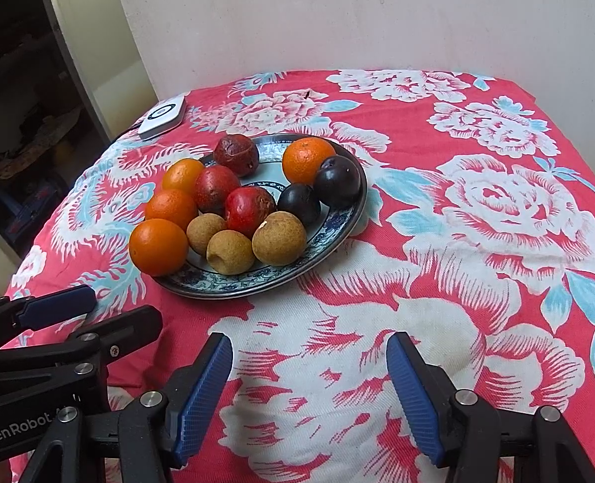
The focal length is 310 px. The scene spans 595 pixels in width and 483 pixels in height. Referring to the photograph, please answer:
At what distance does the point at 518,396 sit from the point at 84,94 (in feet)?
5.42

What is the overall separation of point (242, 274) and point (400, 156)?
14.3cm

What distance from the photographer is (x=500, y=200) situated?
0.16 m

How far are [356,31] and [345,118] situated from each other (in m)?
0.17

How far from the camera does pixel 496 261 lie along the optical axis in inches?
5.33

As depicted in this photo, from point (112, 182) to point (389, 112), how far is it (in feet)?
0.97

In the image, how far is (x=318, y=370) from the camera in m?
0.12

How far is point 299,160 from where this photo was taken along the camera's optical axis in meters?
0.18

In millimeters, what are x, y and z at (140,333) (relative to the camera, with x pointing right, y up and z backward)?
(-76, -42, -128)

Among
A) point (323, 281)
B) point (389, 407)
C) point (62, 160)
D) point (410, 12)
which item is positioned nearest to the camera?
point (389, 407)

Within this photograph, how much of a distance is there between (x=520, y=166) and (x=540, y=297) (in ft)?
0.40

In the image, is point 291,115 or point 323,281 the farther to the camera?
point 291,115

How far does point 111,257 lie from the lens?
7.91 inches

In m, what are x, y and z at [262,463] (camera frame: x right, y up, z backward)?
(-0.015, -0.086, -0.096)

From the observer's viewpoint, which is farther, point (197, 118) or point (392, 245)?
point (197, 118)

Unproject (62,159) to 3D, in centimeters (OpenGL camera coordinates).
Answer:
(-205.5, 74.8, -202.4)

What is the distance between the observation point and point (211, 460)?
10.0 centimetres

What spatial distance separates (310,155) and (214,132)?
0.570ft

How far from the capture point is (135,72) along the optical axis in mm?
1261

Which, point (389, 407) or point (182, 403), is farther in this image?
point (389, 407)

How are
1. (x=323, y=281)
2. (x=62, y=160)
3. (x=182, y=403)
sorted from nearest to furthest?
(x=182, y=403), (x=323, y=281), (x=62, y=160)

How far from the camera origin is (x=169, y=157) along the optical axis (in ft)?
0.94

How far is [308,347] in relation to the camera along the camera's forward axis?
0.13 metres
